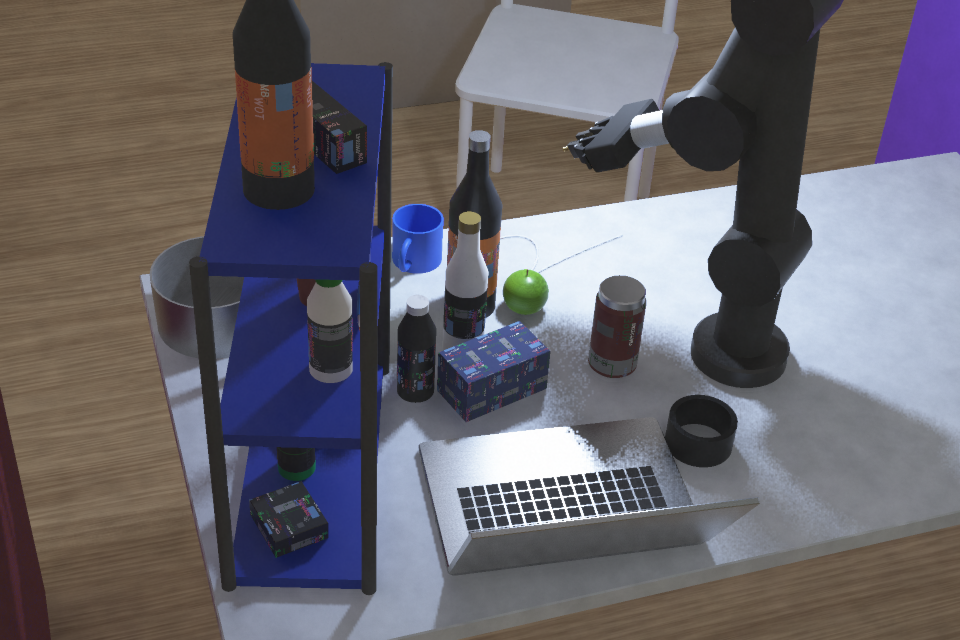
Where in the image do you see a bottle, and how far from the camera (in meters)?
[330,331], 1.631 meters

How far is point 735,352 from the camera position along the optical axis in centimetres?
208.7

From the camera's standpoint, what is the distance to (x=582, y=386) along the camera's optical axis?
207.9 centimetres

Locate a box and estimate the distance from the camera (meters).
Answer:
(288, 519), 1.796 meters

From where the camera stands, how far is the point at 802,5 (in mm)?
1722

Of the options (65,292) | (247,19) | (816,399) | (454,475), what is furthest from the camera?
(65,292)

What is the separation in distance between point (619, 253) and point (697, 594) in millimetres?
723

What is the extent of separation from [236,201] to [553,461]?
0.624 m

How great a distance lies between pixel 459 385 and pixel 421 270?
1.058 ft

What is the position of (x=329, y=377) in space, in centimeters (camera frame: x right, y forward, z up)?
(-17.3, 167.5, -6.6)

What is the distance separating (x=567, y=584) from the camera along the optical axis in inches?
70.79

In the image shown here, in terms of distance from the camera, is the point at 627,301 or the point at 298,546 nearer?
the point at 298,546

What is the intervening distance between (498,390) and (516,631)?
739mm

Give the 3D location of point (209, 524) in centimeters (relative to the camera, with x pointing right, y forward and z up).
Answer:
(-34.2, 184.5, -25.9)

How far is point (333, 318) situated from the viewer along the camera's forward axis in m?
1.620

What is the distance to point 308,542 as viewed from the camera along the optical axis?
1.799 m

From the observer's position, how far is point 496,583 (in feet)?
5.886

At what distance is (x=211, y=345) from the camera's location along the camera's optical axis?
1517mm

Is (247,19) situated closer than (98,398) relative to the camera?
Yes
